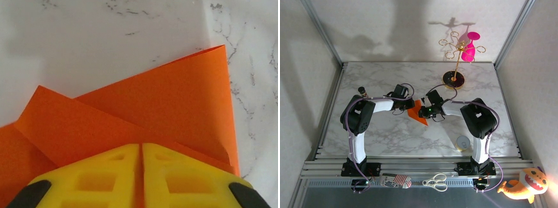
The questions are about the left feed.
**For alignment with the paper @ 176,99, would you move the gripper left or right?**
right

